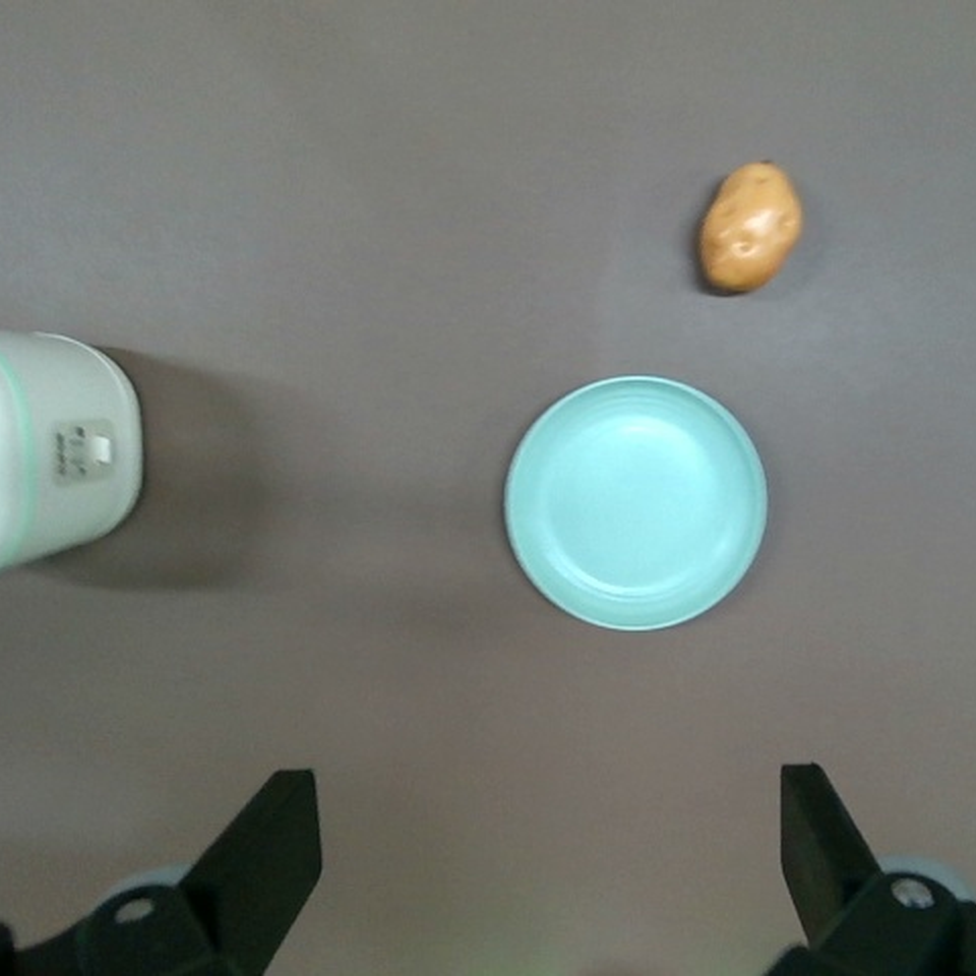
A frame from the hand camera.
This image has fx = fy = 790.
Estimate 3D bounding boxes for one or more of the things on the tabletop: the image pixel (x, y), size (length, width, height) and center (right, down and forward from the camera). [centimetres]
turquoise plate: [633, 503], [19.6, 19.3, 2.1], [11.5, 1.3, 60.6] cm

